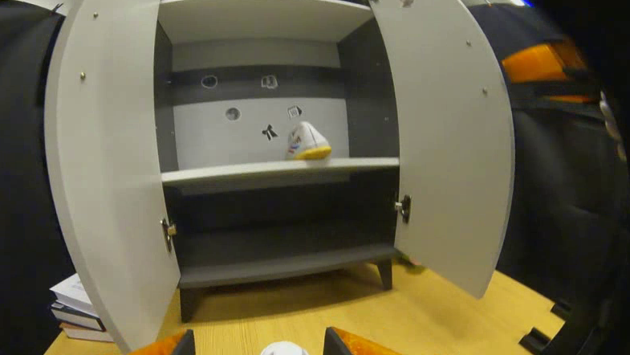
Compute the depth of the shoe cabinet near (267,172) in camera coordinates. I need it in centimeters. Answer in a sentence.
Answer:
The shoe cabinet near (267,172) sits 41 centimeters from the camera.
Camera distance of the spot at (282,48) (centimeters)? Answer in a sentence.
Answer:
In this image, the depth of the spot at (282,48) is roughly 64 centimeters.
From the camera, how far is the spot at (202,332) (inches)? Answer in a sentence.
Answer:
The distance between the lens and the spot at (202,332) is 14 inches.
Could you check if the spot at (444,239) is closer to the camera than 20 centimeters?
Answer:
no
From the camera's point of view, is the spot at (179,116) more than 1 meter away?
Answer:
no
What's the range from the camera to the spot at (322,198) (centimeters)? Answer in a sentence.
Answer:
The spot at (322,198) has a depth from the camera of 70 centimeters.
